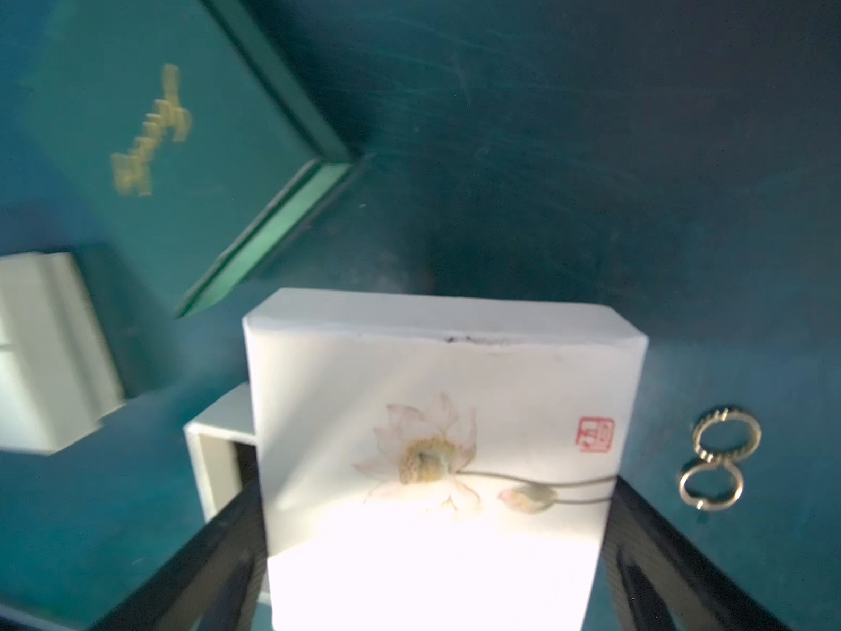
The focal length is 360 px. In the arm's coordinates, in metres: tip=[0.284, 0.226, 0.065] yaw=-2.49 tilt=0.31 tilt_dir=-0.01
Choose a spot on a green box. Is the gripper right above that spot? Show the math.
Green box: at (173, 115)
Going straight down, the gripper lands at: (426, 510)
Gap right in the image ~ -0.084 m
Gap up in the image ~ 0.096 m
Image right, in the arm's axes = (cos(yaw), sin(yaw)) = (cos(-2.49), sin(-2.49)) = (-0.795, -0.606)
Image up, in the arm's axes = (-sin(yaw), cos(yaw)) = (0.606, -0.795)
Move = gap right * image right + gap up * image up = -0.084 * (-0.795, -0.606) + 0.096 * (0.606, -0.795) = (0.125, -0.025) m
New position = tip + move = (0.284, 0.226) + (0.125, -0.025) = (0.409, 0.201) m
Length of the move = sqrt(0.125**2 + (-0.025)**2) = 0.127 m
Lined up (within 0.02 m)? 0.127 >= 0.02, so no
